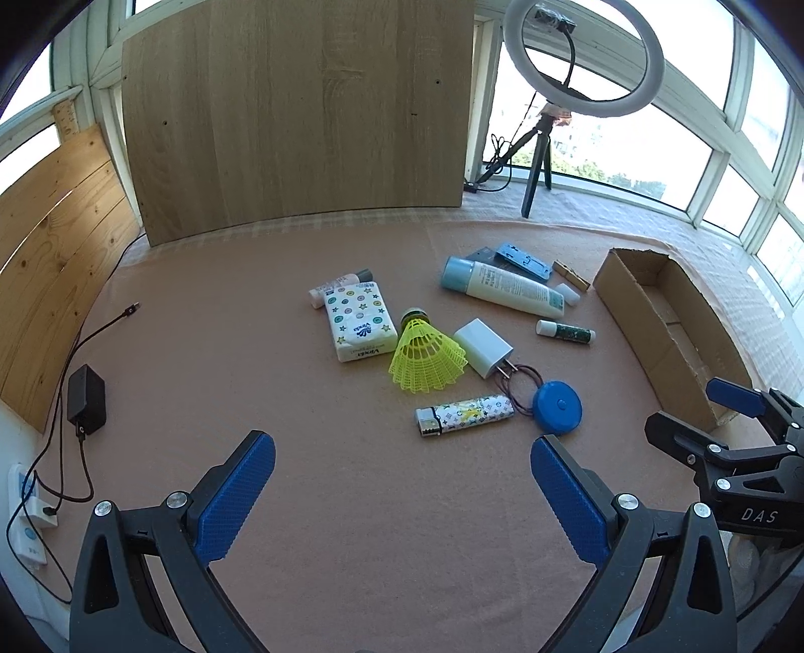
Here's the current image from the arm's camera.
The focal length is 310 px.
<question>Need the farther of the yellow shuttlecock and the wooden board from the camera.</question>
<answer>wooden board</answer>
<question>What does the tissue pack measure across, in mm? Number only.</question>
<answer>53</answer>
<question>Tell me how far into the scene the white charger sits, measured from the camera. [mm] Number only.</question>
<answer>267</answer>
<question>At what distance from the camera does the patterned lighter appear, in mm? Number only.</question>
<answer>240</answer>
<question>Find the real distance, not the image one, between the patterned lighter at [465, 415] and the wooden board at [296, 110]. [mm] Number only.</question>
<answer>436</answer>
